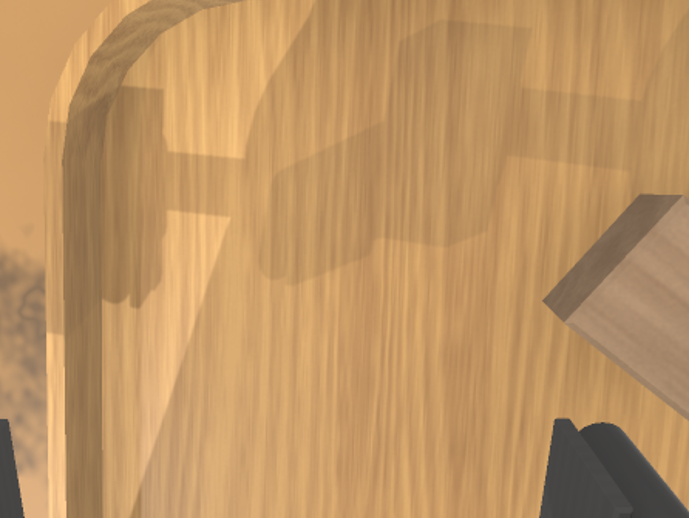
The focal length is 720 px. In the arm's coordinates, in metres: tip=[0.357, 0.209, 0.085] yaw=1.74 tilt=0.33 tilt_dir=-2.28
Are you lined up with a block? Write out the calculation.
Block: at (665, 302)
Going straight down, the gripper lands at: (324, 391)
Gap right in the picture: about 0.058 m
Gap up in the picture: about 0.026 m
Picture right, in the arm's axes = (cos(yaw), sin(yaw)) = (cos(1.74), sin(1.74)) = (-0.168, 0.986)
Picture up, in the arm's axes = (-sin(yaw), cos(yaw)) = (-0.986, -0.168)
Move = gap right * picture right + gap up * picture up = 0.058 * (-0.168, 0.986) + 0.026 * (-0.986, -0.168) = (-0.035, 0.053) m
Goal = tip + move = (0.357, 0.209) + (-0.035, 0.053) = (0.322, 0.262) m
Length of the move = sqrt((-0.035)^2 + 0.053^2) = 0.064 m
Lined up (within 0.02 m)? 0.064 >= 0.02, so no
